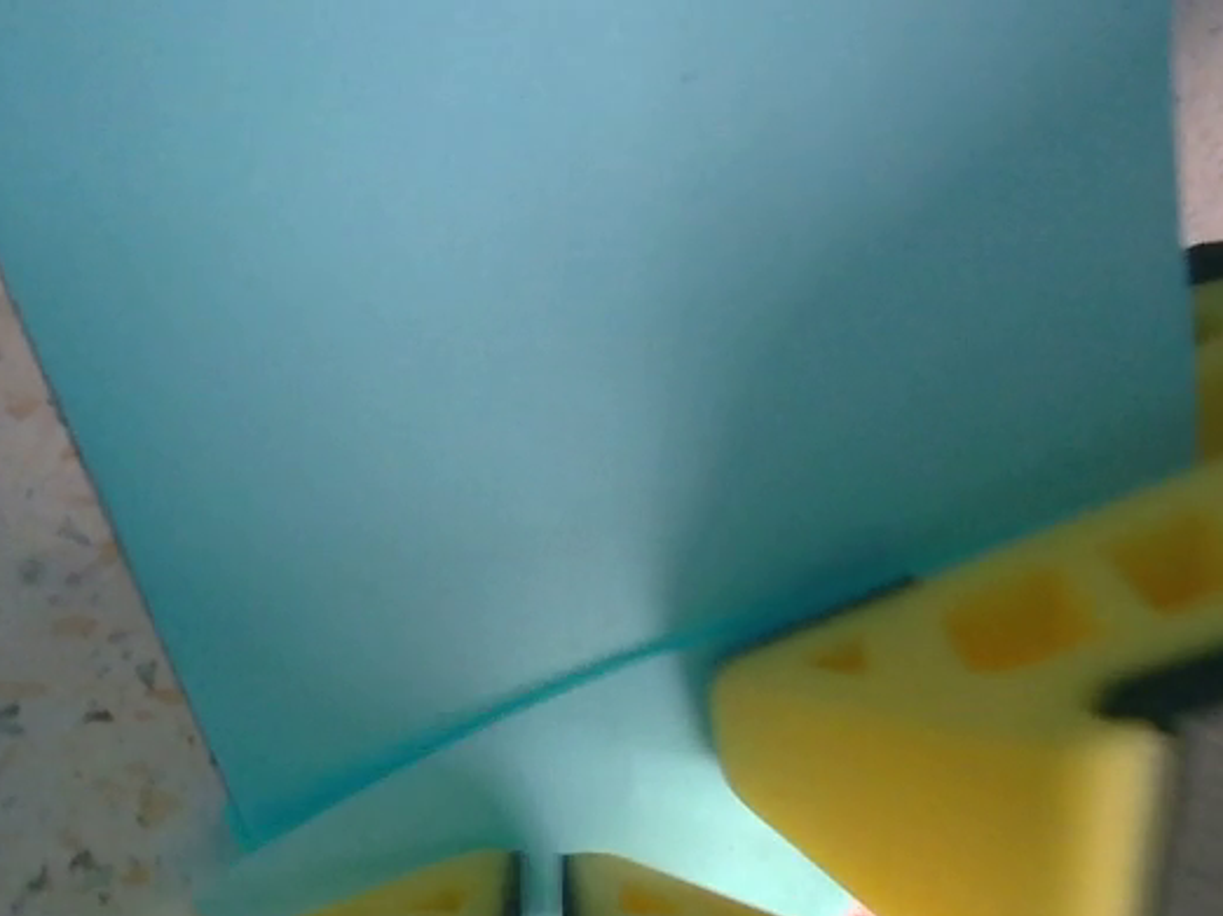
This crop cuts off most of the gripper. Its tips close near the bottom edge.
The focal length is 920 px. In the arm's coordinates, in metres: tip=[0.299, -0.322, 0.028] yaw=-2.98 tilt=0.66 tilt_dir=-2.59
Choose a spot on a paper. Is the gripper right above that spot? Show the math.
Paper: pixel (495, 345)
Where the gripper would land: (524, 881)
Gap right in the picture ~ -0.002 m
Gap up in the picture ~ 0.054 m
Picture right, in the arm's axes = (cos(yaw), sin(yaw)) = (cos(-2.98), sin(-2.98)) = (-0.987, -0.161)
Picture up, in the arm's axes = (-sin(yaw), cos(yaw)) = (0.161, -0.987)
Move = gap right * picture right + gap up * picture up = -0.002 * (-0.987, -0.161) + 0.054 * (0.161, -0.987) = (0.011, -0.053) m
Goal = tip + move = (0.299, -0.322) + (0.011, -0.053) = (0.310, -0.375) m
Length of the move = sqrt(0.011**2 + (-0.053)**2) = 0.054 m
Lined up (within 0.02 m)? 0.054 >= 0.02, so no
